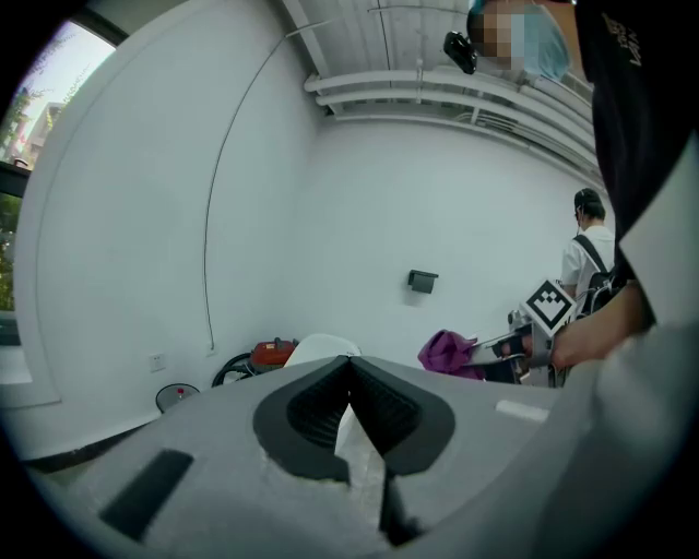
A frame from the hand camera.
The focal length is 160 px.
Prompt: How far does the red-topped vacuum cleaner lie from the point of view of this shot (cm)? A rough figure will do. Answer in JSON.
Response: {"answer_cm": 95}

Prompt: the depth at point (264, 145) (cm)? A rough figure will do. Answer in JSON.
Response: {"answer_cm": 86}

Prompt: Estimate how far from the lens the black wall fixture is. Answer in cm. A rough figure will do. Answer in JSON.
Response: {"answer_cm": 101}

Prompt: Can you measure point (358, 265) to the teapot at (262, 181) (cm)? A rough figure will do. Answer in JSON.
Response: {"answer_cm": null}

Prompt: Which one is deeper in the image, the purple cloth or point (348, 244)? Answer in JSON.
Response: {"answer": "point (348, 244)"}

